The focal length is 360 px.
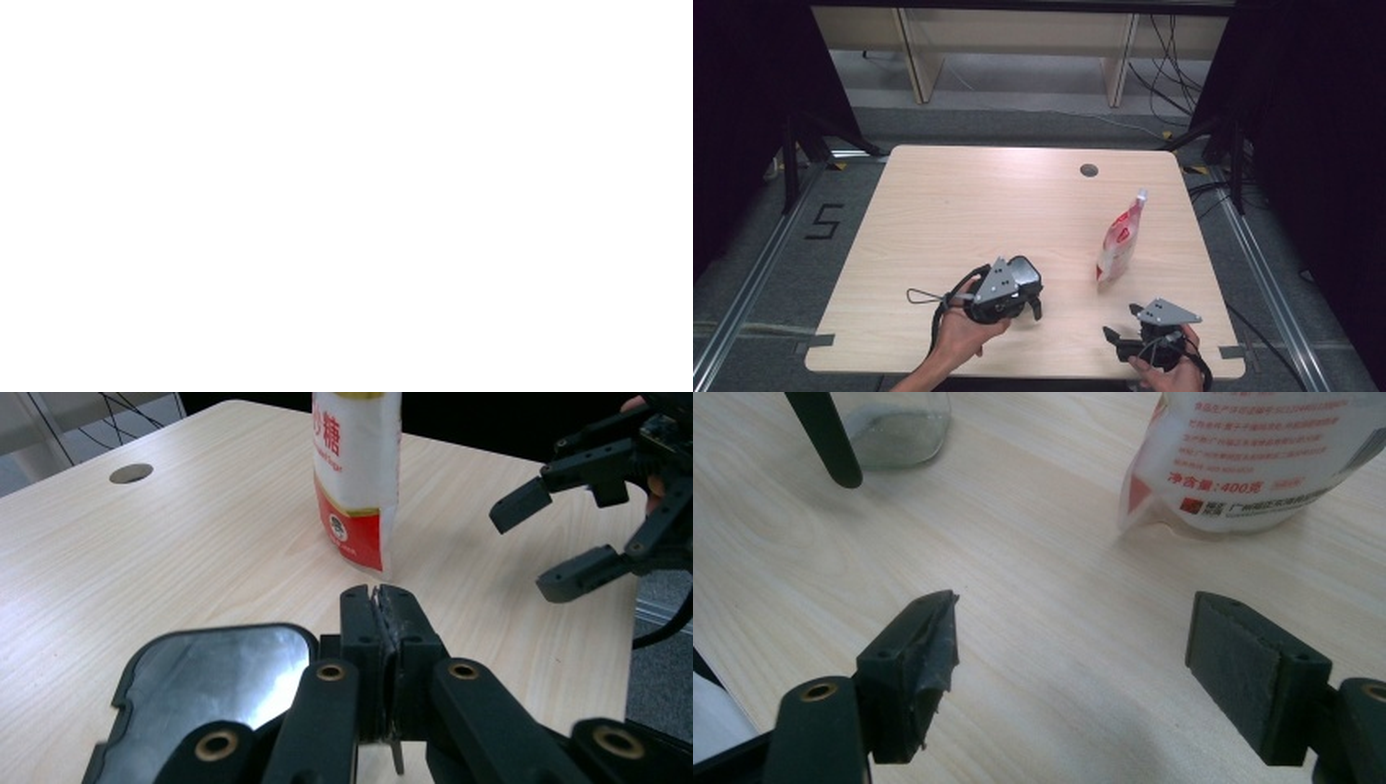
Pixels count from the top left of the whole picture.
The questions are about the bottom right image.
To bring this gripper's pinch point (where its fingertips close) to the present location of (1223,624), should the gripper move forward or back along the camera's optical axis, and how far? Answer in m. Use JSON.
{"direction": "back", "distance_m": 0.032}

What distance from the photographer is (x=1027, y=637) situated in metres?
0.153

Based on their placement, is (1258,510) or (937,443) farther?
(937,443)

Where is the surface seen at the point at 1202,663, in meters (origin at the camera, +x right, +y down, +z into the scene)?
(0.041, 0.019, 0.089)

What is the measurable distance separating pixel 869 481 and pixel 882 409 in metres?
0.080

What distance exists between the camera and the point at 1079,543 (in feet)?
0.591

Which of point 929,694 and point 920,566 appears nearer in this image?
point 929,694

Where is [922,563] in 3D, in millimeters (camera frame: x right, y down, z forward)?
(-58, -12, 176)

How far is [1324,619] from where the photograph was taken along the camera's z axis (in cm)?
15.2

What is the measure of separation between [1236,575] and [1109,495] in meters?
0.078

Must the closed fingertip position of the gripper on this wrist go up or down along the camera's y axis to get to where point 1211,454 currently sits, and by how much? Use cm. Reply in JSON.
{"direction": "up", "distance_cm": 5.7}

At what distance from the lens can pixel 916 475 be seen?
0.215 metres

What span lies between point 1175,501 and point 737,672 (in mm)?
202

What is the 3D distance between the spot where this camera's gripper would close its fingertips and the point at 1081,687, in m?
0.044

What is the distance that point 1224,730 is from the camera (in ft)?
0.424

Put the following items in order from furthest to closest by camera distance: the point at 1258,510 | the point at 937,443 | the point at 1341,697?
the point at 937,443 → the point at 1258,510 → the point at 1341,697

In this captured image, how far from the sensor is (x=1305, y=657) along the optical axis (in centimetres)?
6.5

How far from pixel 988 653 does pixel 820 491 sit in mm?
151

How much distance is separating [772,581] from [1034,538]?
0.131 meters

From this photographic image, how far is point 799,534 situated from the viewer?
0.191 m

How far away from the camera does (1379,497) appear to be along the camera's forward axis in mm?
190

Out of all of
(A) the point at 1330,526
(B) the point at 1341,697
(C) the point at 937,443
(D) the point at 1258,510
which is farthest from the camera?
(C) the point at 937,443

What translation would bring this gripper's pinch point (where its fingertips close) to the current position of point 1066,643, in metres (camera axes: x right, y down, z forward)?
(0.003, 0.017, 0.038)

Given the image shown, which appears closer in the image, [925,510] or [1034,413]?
[925,510]

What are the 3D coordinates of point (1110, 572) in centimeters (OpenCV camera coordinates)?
(3.4, -0.7, 17.0)

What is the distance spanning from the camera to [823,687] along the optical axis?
0.064 metres

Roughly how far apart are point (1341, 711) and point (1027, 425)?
9.06 inches
